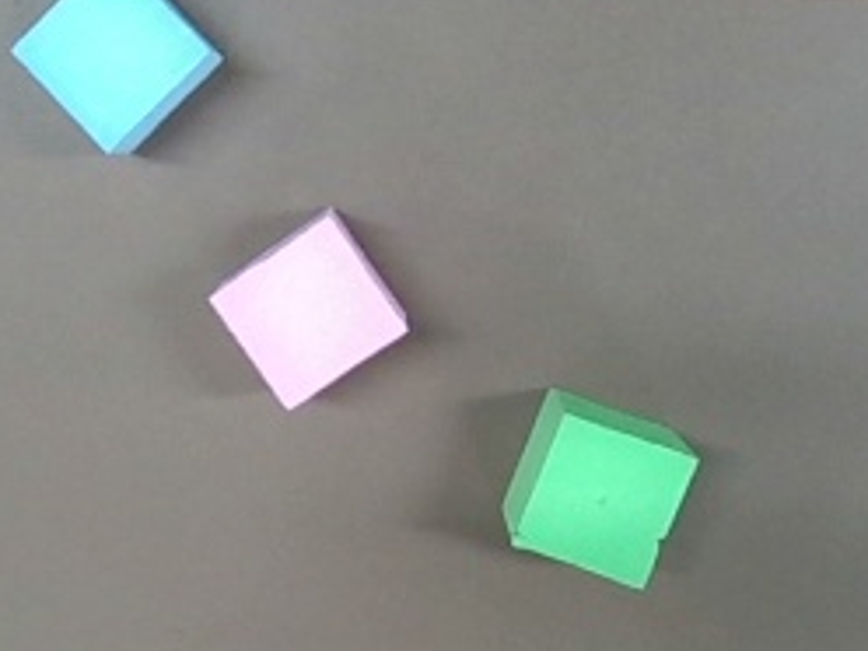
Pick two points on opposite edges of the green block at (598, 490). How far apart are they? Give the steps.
Actual size ≈ 6.7 cm
Endpoints: (573, 563), (625, 415)
Apparent size = √((625 − 573)² + (563 − 415)²) = 157 px
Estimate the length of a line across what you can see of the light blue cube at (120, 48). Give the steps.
Actual size ≈ 6.1 cm
Endpoints: (64, 105), (168, 1)
Apparent size = √((168 − 64)² + (105 − 1)²) = 147 px
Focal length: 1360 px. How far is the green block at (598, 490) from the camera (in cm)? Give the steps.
Distance from the camera = focal length × actual size ÷ apparent size = 1360 × 6.7 ÷ 157 = 58.0 cm
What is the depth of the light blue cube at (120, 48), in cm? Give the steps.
Distance from the camera = focal length × actual size ÷ apparent size = 1360 × 6.1 ÷ 147 = 56.4 cm
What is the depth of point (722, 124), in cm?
60.4
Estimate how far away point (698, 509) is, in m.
0.632
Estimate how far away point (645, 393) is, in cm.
62.5
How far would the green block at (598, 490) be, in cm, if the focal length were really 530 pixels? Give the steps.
Distance from the camera = focal length × actual size ÷ apparent size = 530 × 6.7 ÷ 157 = 22.6 cm
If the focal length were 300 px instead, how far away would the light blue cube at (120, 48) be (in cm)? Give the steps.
Distance from the camera = focal length × actual size ÷ apparent size = 300 × 6.1 ÷ 147 = 12.4 cm
